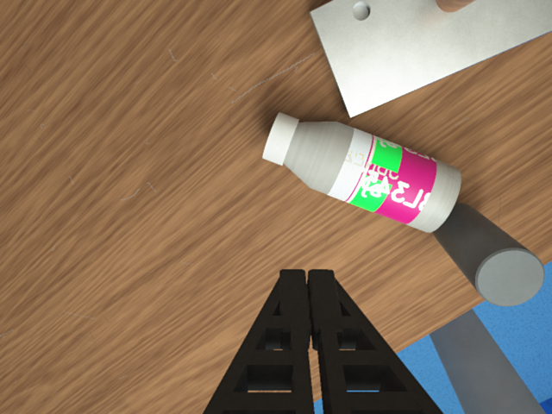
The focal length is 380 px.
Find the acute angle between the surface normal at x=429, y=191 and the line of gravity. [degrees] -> 14
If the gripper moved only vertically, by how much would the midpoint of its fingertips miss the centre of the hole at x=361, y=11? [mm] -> 95
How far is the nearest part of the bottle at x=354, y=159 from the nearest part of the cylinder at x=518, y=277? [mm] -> 11
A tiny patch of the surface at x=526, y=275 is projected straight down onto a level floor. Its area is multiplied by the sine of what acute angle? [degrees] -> 90
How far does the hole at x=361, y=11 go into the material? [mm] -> 10
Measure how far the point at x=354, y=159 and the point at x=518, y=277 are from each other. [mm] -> 101
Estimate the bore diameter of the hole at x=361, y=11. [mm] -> 10
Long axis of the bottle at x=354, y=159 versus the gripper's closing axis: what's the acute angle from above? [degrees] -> 19
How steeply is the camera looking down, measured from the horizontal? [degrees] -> 72
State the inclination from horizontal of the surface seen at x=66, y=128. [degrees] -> 0
